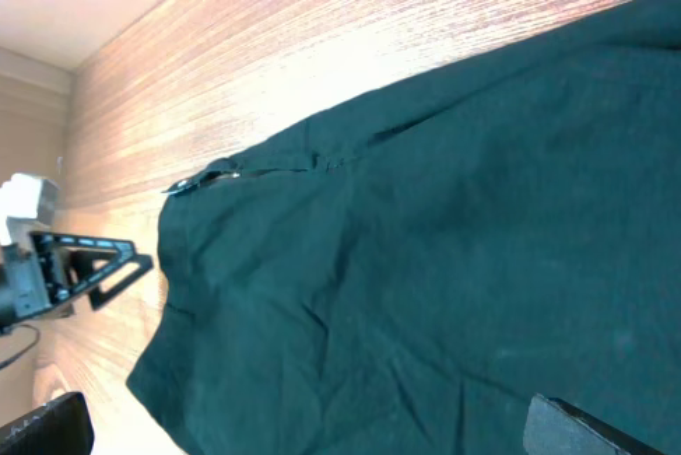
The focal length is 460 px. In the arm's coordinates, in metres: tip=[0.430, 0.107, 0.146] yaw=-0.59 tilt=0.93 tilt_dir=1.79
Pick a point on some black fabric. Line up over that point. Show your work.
Black fabric: at (483, 244)
Spot straight below the gripper: (556, 368)
Offset right in the image ≈ -0.031 m
Offset up in the image ≈ 0.060 m
Image right, in the arm's axes = (cos(yaw), sin(yaw)) = (cos(-0.59), sin(-0.59)) = (0.831, -0.556)
Image up, in the arm's axes = (-sin(yaw), cos(yaw)) = (0.556, 0.831)
Move = offset right × image right + offset up × image up = -0.031 × (0.831, -0.556) + 0.060 × (0.556, 0.831) = (0.008, 0.067) m
Goal = tip + move = (0.430, 0.107) + (0.008, 0.067) = (0.438, 0.174) m
Length of the move = √(0.008² + 0.067²) = 0.067 m
Lined up already (within 0.02 m)? 0.067 ≥ 0.02, so no
